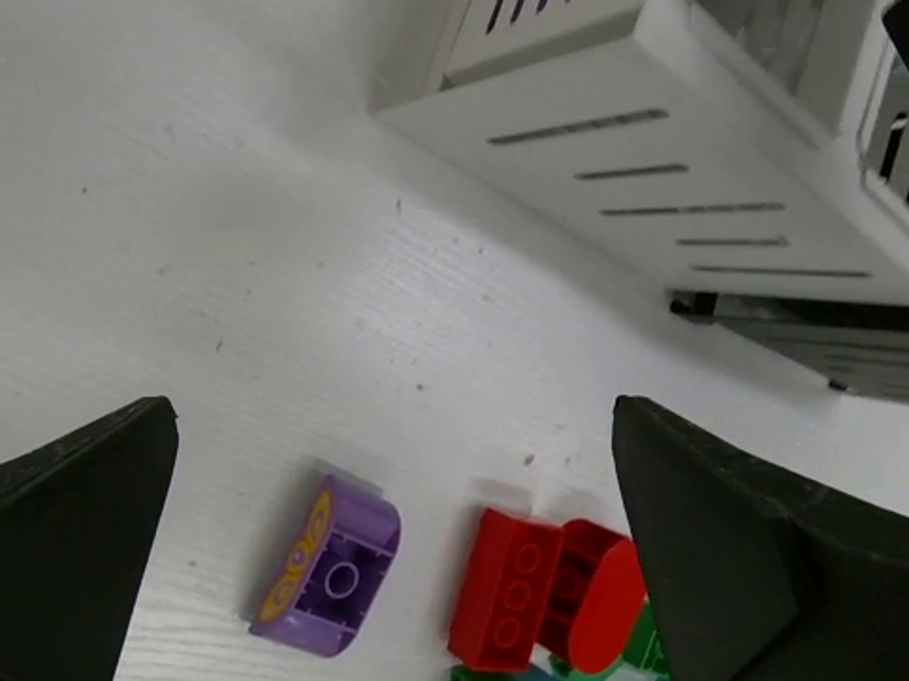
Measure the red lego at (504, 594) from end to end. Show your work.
Real size: about 6.5 cm
Endpoints: (484, 670), (524, 519)
Size in the image = sqrt((524 - 484)^2 + (670 - 519)^2) = 156 px
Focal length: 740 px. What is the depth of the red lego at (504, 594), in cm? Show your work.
Depth = focal length * real size / size in the image = 740 * 6.5 / 156 = 30.8 cm
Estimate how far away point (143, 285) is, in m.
0.239
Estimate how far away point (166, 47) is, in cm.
23.6
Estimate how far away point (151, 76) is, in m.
0.235
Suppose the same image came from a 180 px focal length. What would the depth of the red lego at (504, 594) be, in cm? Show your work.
Depth = focal length * real size / size in the image = 180 * 6.5 / 156 = 7.5 cm
